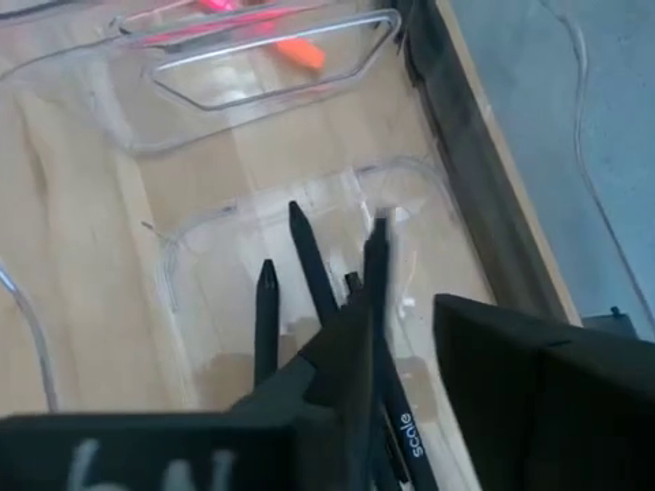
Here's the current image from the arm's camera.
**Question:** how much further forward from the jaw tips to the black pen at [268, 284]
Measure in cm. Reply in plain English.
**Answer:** About 8.6 centimeters.

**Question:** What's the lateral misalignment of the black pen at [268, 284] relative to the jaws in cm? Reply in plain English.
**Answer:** Something like 5.5 centimeters left.

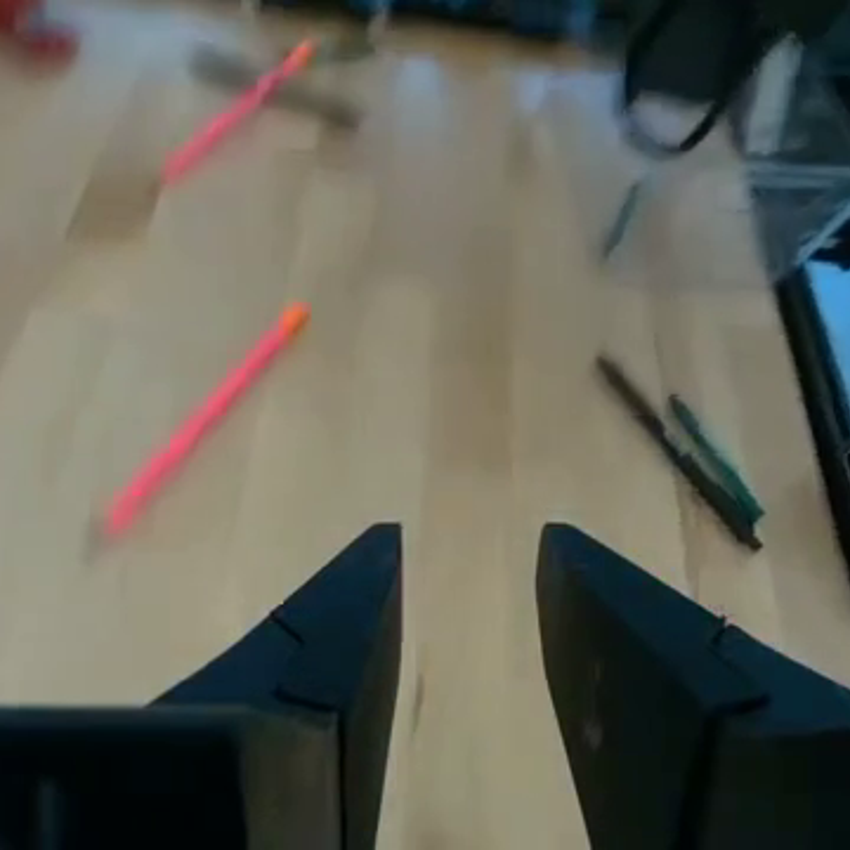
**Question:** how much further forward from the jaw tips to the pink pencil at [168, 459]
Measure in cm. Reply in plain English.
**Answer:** About 27.6 centimeters.

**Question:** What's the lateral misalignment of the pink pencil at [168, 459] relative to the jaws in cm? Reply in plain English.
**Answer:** Something like 13.4 centimeters left.

